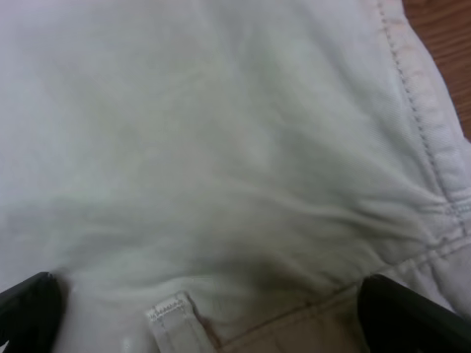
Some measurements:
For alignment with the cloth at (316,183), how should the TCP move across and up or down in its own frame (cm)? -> right: 3.4, up: 2.6
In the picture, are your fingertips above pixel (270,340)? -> yes
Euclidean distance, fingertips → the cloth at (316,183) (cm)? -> 4.8
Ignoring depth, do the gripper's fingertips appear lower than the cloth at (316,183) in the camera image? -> yes
